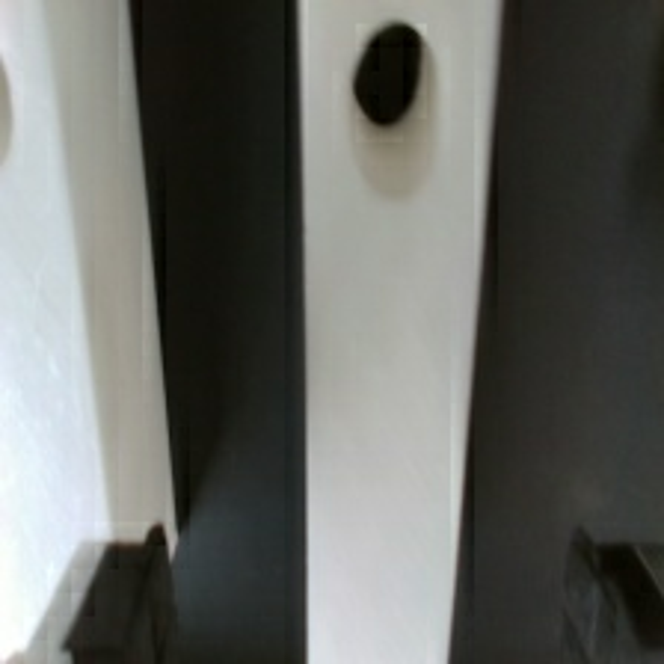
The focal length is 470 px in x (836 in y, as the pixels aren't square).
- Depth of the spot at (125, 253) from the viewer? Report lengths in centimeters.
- 10.4cm.
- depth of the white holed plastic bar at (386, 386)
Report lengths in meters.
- 0.088m.
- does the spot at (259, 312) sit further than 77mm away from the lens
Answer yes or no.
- Yes.
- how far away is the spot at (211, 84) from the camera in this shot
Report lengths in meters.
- 0.102m.
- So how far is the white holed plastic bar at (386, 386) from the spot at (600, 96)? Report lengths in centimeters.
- 5.9cm.
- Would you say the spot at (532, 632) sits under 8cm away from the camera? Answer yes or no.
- No.
